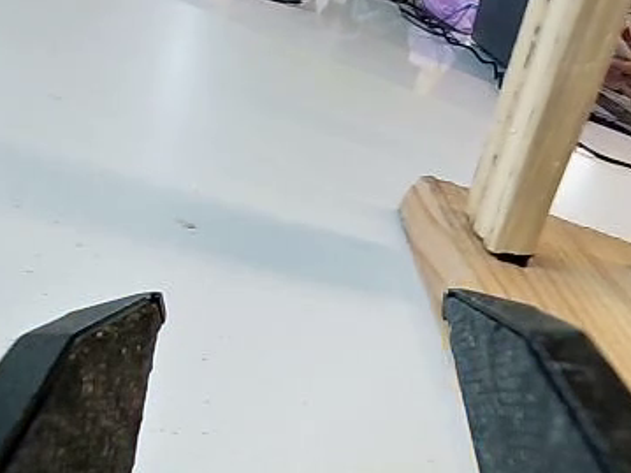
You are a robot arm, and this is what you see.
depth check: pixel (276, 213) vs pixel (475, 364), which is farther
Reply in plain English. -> Ranking pixel (276, 213) and pixel (475, 364) by depth, the farther comes out as pixel (276, 213).
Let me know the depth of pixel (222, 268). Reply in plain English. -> The camera sees pixel (222, 268) at a depth of 0.190 meters.
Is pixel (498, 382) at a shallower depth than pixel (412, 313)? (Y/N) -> Y
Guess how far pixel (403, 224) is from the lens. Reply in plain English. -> The z-distance from the camera to pixel (403, 224) is 0.273 meters.
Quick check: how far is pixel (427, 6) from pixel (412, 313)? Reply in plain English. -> In the real scene, pixel (427, 6) and pixel (412, 313) are separated by 0.987 meters, point to point.
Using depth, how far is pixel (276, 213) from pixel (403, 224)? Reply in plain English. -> Going straight from pixel (276, 213) to pixel (403, 224) covers 0.072 meters.
